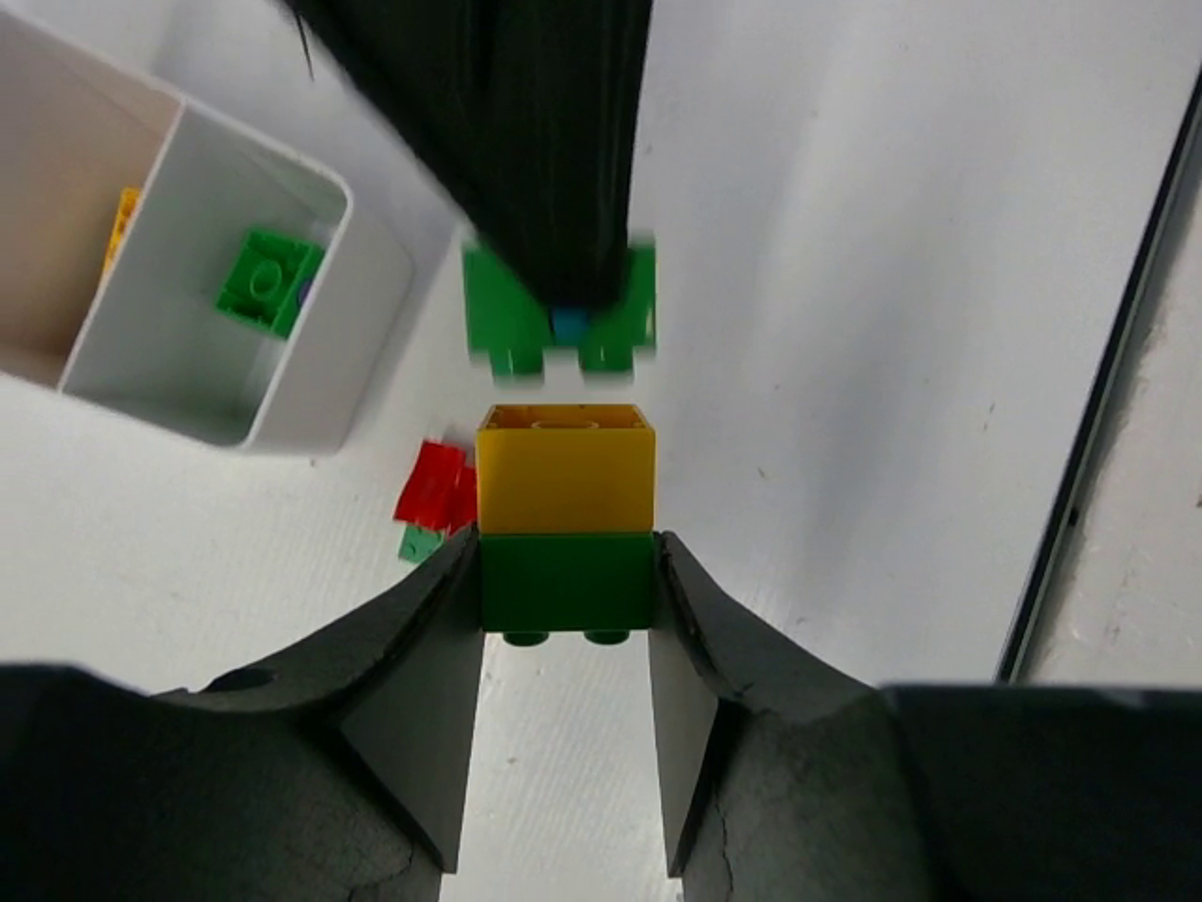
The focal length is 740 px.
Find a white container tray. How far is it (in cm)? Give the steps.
Location: (136, 339)
Endpoints: (99, 402), (218, 114)
Size in the image = √((218 − 99)² + (402 − 114)²) = 312 px
Actual size ≈ 9.4 cm
Depth = focal length × actual size / size in the image = 740 × 9.4 / 312 = 22.3 cm
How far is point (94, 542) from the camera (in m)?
0.300
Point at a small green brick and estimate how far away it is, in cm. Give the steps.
Location: (549, 583)
Endpoints: (567, 536), (569, 630)
Size in the image = √((569 − 567)² + (630 − 536)²) = 94 px
Actual size ≈ 1.8 cm
Depth = focal length × actual size / size in the image = 740 × 1.8 / 94 = 14.2 cm
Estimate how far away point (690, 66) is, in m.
0.297
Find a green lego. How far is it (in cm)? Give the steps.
Location: (269, 282)
Endpoints: (250, 323), (288, 237)
Size in the image = √((288 − 250)² + (323 − 237)²) = 94 px
Actual size ≈ 3.2 cm
Depth = focal length × actual size / size in the image = 740 × 3.2 / 94 = 25.2 cm
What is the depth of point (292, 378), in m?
0.235
